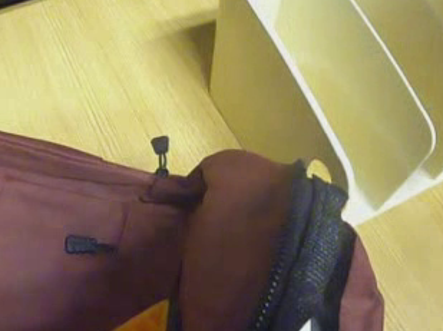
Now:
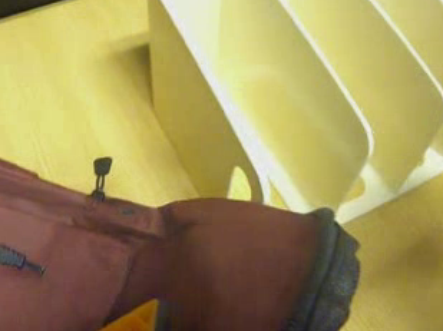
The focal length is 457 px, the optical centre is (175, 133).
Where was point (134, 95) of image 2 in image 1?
[186, 74]
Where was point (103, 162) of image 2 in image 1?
[162, 141]
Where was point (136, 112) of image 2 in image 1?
[190, 91]
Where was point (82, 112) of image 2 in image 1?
[137, 92]
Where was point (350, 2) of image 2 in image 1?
[406, 2]
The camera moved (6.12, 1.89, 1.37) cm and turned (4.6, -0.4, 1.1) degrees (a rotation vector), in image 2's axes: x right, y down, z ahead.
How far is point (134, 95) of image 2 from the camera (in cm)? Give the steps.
Same point in image 1: (186, 74)
Lens distortion: too large to triangulate
Depth by eye ≈ 47.5 cm
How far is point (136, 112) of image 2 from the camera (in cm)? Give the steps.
Same point in image 1: (190, 91)
Lens distortion: too large to triangulate
Depth by eye ≈ 46.0 cm
